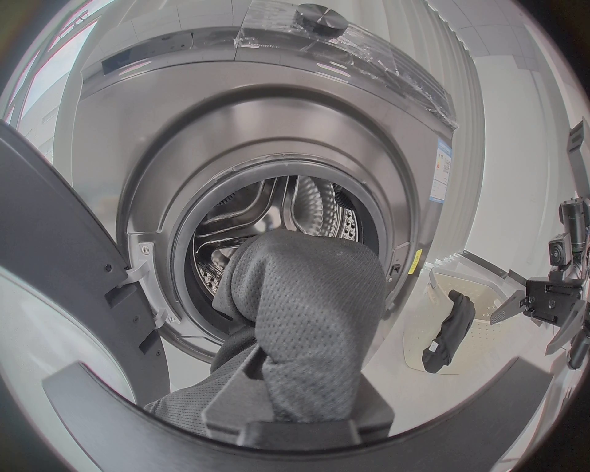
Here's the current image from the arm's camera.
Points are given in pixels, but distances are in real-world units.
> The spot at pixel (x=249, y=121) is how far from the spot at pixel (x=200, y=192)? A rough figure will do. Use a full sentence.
The Euclidean distance from the spot at pixel (x=200, y=192) to the spot at pixel (x=249, y=121) measures 82 mm.
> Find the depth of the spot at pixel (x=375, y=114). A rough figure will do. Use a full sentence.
In camera coordinates, the spot at pixel (x=375, y=114) has a depth of 143 mm.
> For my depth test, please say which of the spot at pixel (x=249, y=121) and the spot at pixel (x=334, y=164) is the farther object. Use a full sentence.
Depth comparison of the spot at pixel (x=249, y=121) and the spot at pixel (x=334, y=164): the farther is the spot at pixel (x=334, y=164).
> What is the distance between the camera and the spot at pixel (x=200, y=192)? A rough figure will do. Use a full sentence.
The z-distance from the camera to the spot at pixel (x=200, y=192) is 138 mm.
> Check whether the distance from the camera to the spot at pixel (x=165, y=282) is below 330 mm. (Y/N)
Y.
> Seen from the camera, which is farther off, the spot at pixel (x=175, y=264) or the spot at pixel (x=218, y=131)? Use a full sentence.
As for the spot at pixel (x=175, y=264) and the spot at pixel (x=218, y=131), the farther away is the spot at pixel (x=175, y=264).
